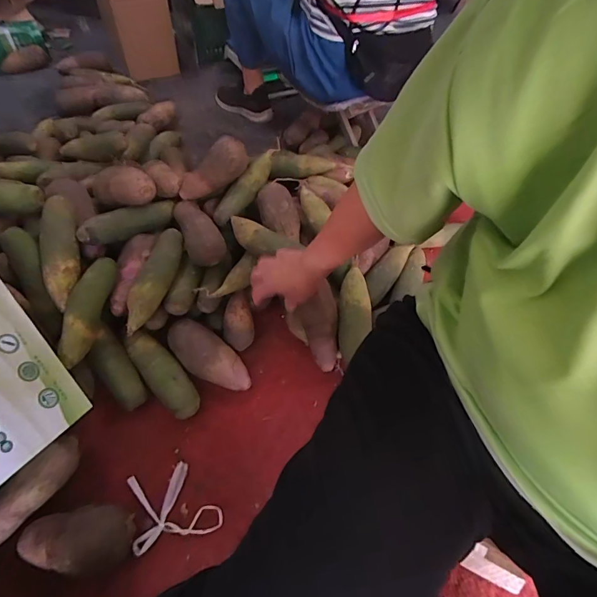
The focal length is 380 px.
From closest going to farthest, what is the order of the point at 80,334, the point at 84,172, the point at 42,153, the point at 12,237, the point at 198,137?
1. the point at 80,334
2. the point at 12,237
3. the point at 84,172
4. the point at 42,153
5. the point at 198,137

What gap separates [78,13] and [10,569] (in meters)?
2.008

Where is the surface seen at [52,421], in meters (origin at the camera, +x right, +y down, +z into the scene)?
(-0.336, 0.167, 0.537)

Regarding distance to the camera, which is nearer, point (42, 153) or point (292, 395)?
point (292, 395)

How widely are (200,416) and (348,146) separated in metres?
0.840

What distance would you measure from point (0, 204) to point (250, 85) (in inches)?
32.57

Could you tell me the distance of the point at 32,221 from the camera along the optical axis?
747mm

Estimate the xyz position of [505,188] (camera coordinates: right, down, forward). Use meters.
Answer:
(0.105, -0.056, 0.193)

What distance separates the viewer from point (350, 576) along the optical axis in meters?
0.257

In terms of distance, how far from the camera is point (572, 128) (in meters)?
0.160

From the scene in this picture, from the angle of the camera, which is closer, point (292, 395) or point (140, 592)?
point (140, 592)

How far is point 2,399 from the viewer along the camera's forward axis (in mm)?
495

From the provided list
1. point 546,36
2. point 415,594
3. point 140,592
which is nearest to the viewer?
point 546,36

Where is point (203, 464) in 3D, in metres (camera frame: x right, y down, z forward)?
(-0.152, 0.264, 0.628)

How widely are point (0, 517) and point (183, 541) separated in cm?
24.0

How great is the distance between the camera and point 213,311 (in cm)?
72.4

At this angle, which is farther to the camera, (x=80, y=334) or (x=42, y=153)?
(x=42, y=153)

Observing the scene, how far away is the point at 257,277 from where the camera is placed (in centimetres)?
61.0

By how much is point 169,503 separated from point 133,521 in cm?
5.6

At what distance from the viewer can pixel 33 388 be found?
20.97 inches

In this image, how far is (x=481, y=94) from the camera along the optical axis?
175 millimetres

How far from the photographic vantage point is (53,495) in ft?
1.864

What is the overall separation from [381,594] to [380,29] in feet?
3.287
